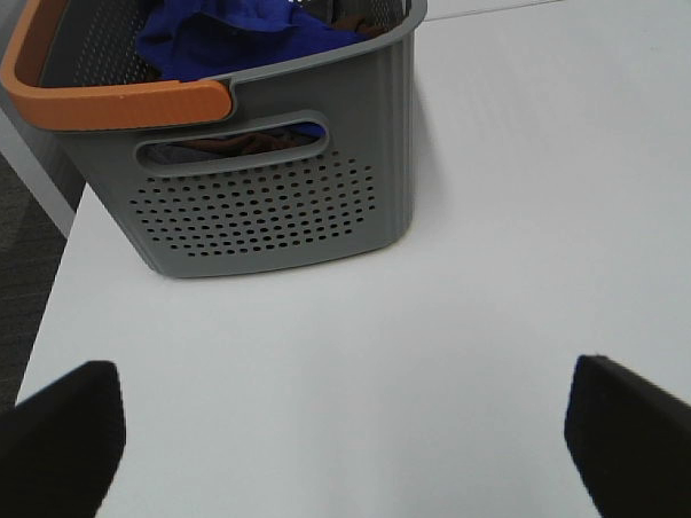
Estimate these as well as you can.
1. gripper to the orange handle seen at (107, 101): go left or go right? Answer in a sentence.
To bring the tool in line with the orange handle seen at (107, 101), nudge it left.
